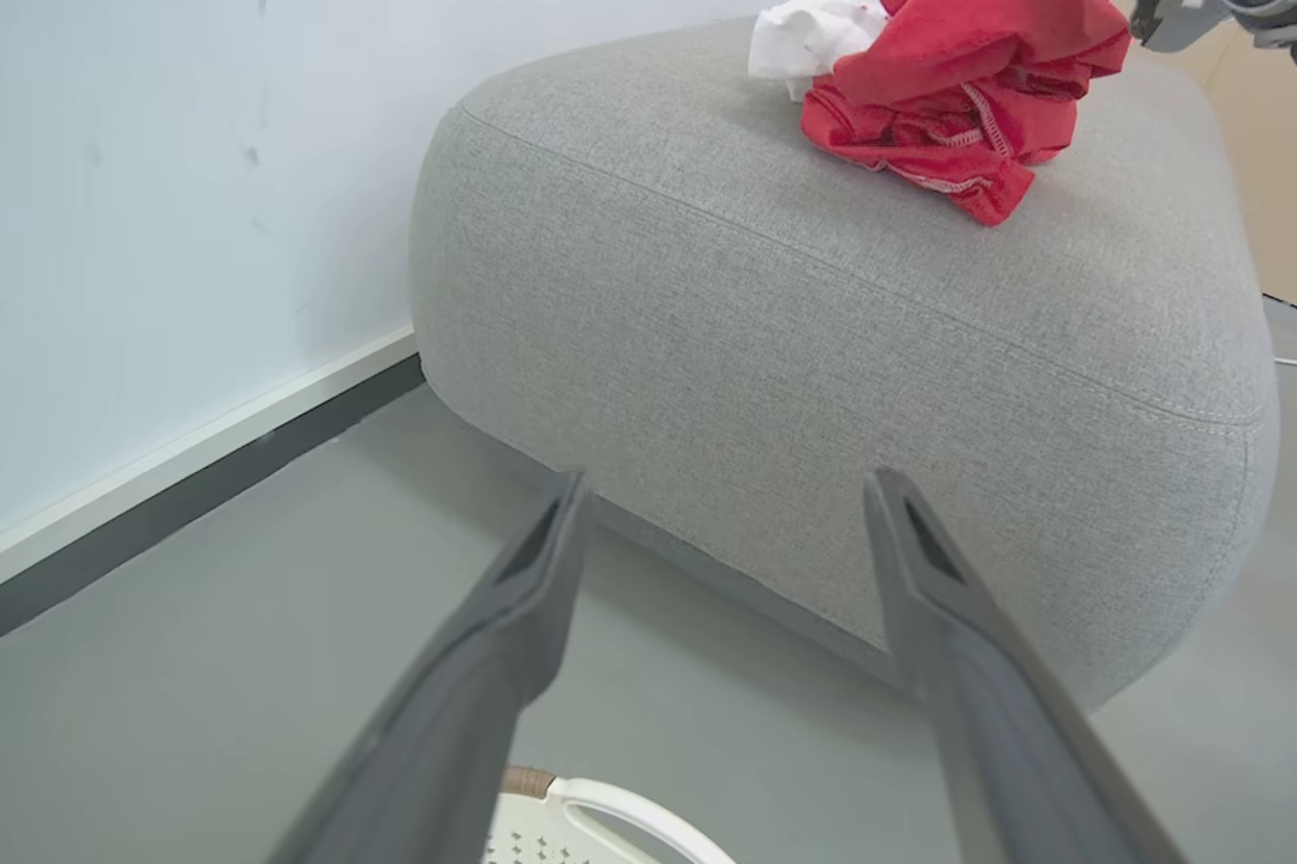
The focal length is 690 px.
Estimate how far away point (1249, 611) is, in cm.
68.3
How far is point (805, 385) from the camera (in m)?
0.375
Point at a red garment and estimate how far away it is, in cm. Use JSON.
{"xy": [943, 105], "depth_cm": 35.5}
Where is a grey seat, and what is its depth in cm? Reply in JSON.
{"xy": [730, 323], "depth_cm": 38.0}
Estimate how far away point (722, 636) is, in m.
0.562
